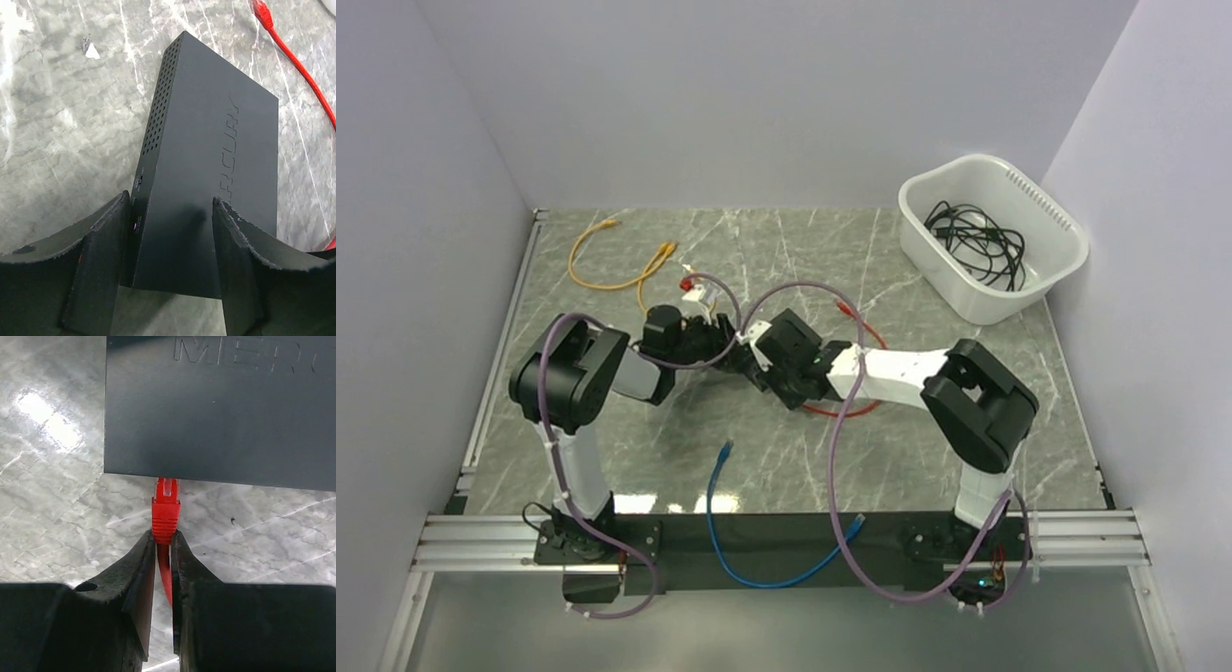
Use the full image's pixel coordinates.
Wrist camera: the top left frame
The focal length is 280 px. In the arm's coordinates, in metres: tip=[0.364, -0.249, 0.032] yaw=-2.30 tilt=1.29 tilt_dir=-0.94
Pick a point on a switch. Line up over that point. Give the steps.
Switch: at (205, 175)
Spot straight below the gripper: (172, 202)
Gap right in the picture ≈ 0.019 m
Gap up in the picture ≈ 0.017 m
Picture right, in the arm's axes = (cos(yaw), sin(yaw)) = (cos(-2.30), sin(-2.30)) = (-0.666, -0.746)
Picture up, in the arm's axes = (-sin(yaw), cos(yaw)) = (0.746, -0.666)
Move = gap right * picture right + gap up * picture up = 0.019 * (-0.666, -0.746) + 0.017 * (0.746, -0.666) = (0.000, -0.025) m
Target = tip + move = (0.364, -0.249) + (0.000, -0.025) = (0.364, -0.274) m
Distance to move = sqrt(0.000^2 + (-0.025)^2) = 0.025 m
Lined up already (within 0.02 m)? 0.025 >= 0.02, so no
